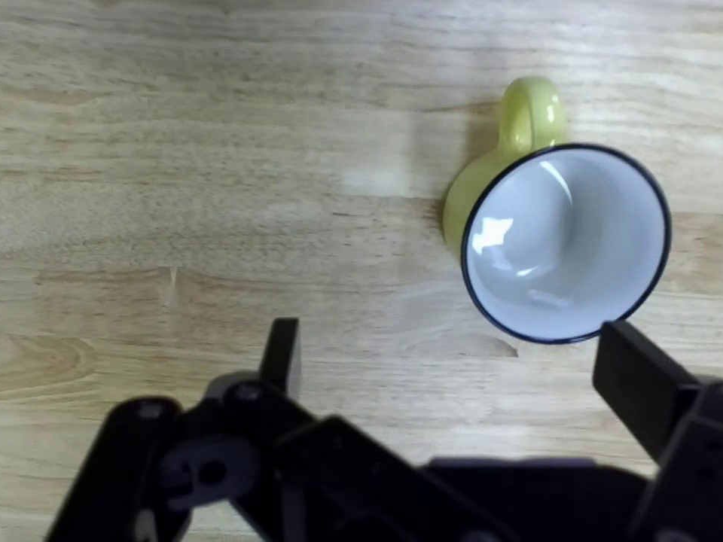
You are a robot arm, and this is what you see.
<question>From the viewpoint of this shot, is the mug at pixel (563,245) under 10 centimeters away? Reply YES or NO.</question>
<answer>NO</answer>
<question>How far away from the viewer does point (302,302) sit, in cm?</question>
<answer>35.1 centimeters.</answer>
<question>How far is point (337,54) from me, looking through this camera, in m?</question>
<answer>Estimated at 0.310 meters.</answer>
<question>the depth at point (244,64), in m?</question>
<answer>I'd say 0.310 meters.</answer>
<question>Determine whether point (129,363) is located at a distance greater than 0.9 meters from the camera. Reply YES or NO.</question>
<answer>NO</answer>
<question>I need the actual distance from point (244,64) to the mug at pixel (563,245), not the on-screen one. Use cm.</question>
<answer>Estimated: 21.4 centimeters.</answer>
